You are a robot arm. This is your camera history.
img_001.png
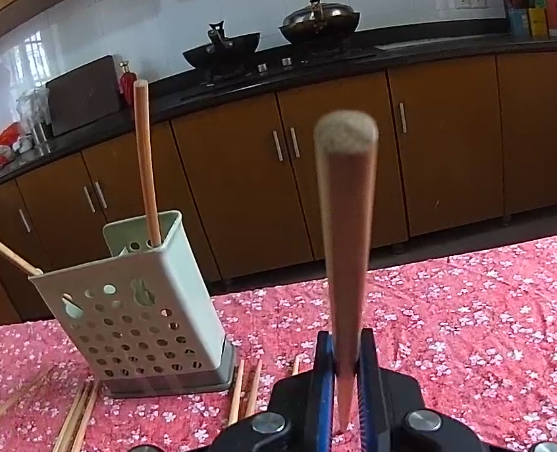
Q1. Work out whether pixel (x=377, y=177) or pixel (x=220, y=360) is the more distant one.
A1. pixel (x=377, y=177)

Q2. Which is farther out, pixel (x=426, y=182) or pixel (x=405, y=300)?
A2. I think pixel (x=426, y=182).

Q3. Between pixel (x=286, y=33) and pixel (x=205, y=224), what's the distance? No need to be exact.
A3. Roughly 0.8 m in a straight line.

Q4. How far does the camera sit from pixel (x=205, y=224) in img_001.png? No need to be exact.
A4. It's about 1.5 m away.

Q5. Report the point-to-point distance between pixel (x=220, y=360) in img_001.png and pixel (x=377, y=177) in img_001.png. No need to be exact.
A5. Around 1.2 m.

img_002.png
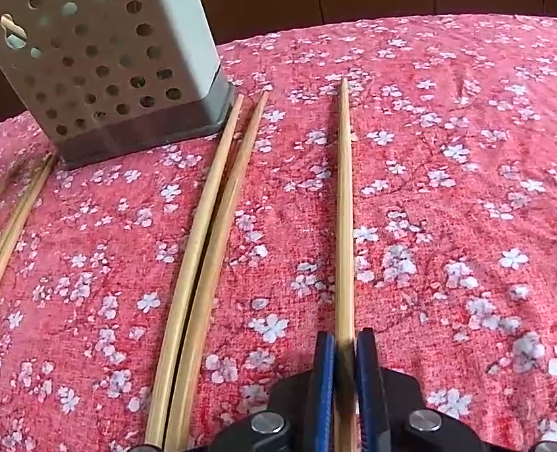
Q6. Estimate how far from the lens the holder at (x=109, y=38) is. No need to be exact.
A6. 0.2 m, roughly.

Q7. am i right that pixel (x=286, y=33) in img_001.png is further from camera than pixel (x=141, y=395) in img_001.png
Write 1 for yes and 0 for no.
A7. 1

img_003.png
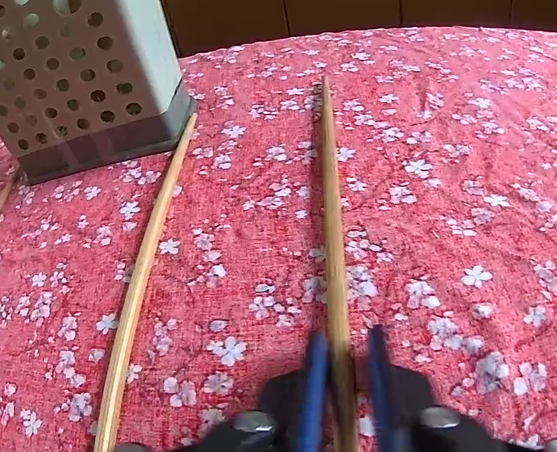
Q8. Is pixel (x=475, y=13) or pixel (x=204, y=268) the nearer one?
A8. I'd say pixel (x=204, y=268).

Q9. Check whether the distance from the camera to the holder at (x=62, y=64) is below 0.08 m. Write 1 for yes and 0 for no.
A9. 0

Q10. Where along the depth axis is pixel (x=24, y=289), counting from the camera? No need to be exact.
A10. It's about 0.2 m away.

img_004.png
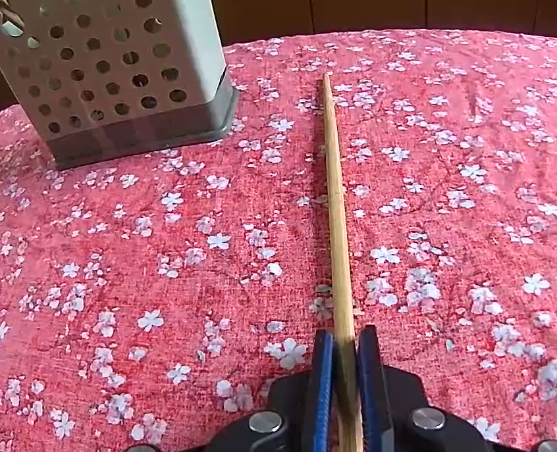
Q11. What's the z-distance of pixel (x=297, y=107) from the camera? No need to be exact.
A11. I'd estimate 0.2 m.

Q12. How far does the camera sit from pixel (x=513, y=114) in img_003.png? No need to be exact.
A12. About 0.2 m.

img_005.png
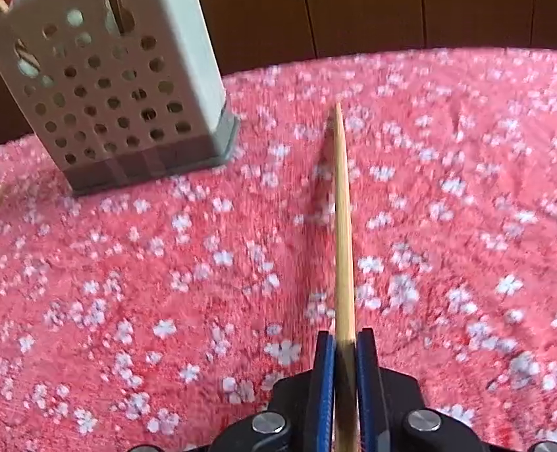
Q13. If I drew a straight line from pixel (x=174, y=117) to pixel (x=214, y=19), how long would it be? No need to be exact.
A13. Around 1.2 m.

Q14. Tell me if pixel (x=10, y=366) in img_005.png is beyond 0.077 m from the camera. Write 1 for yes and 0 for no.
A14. 1

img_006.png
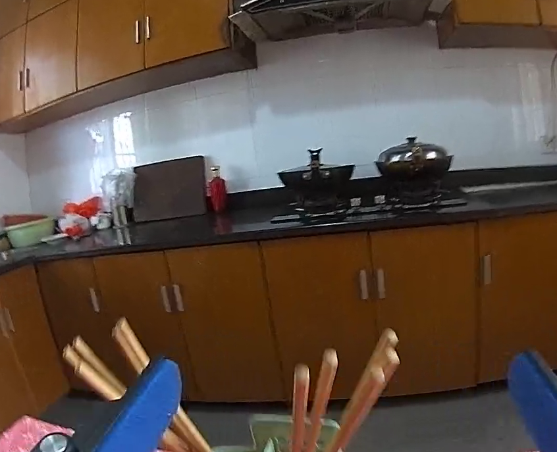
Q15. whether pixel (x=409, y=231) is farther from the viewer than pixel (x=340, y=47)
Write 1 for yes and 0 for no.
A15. 0

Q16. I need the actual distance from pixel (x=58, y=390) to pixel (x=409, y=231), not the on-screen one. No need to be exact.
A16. I'd say 1.8 m.

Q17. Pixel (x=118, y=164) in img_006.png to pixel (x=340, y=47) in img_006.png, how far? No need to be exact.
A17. About 1.3 m.

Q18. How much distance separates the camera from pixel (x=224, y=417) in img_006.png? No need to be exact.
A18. Estimated at 1.6 m.

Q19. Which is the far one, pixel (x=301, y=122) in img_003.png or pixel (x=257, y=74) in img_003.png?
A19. That would be pixel (x=257, y=74) in img_003.png.

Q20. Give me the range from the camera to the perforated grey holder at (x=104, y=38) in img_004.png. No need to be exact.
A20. 0.2 m from the camera.

